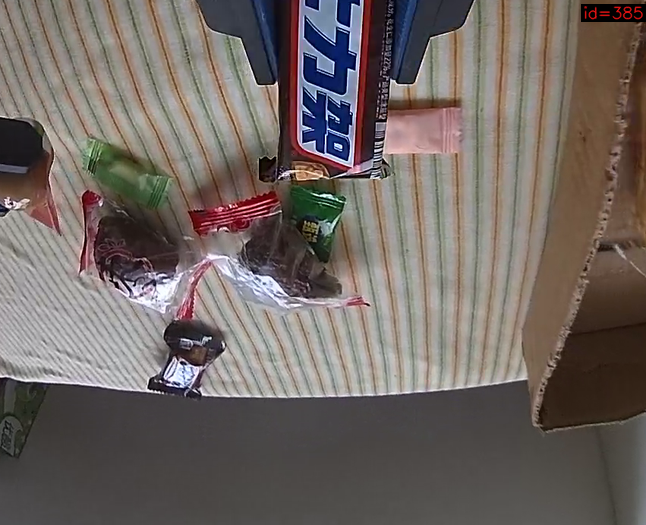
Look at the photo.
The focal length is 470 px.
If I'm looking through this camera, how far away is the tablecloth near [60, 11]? roughly 15.2cm
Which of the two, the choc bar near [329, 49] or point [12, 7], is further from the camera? point [12, 7]
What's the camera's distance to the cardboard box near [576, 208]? roughly 15.7cm
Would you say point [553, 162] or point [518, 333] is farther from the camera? point [518, 333]
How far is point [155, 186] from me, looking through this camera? roughly 21.7cm
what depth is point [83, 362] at roughly 36.1cm
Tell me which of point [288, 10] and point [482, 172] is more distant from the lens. point [482, 172]
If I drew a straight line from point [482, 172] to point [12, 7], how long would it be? roughly 22.5cm
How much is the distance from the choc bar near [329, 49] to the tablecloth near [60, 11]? roughly 13.7cm
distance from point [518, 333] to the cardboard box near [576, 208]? roughly 14.0cm
